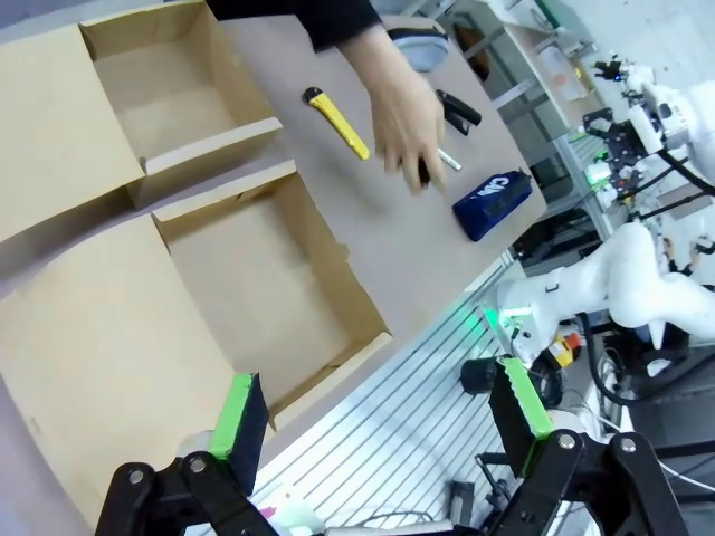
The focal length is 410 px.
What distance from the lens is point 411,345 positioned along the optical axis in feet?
2.59

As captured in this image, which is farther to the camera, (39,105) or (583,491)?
(39,105)

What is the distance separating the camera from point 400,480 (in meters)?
0.69

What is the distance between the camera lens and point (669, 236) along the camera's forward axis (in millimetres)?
2335

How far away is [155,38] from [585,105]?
2.32 m

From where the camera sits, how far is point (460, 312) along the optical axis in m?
0.90

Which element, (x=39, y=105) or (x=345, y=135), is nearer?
(x=39, y=105)

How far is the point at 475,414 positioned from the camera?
2.775 feet

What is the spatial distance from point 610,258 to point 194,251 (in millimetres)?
788

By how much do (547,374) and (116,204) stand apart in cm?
107.1

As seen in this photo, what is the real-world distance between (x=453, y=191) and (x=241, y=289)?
0.47 metres

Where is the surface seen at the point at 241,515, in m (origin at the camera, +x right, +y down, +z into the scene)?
(-0.026, 0.054, 0.077)

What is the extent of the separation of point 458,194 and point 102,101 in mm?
630

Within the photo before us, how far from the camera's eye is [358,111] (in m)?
0.67

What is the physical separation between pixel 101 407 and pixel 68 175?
208 mm

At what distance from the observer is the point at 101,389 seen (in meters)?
0.29

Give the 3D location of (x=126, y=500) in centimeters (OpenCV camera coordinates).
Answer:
(-5.7, 5.6, 7.8)

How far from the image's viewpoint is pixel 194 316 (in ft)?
1.15

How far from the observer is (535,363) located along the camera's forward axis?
1015 mm

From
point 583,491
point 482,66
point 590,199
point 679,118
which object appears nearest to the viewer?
point 583,491

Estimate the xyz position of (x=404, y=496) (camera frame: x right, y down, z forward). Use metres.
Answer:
(0.090, 0.421, 0.686)

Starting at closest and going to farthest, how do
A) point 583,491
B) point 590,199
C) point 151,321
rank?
point 583,491 → point 151,321 → point 590,199

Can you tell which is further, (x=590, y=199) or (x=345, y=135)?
(x=590, y=199)
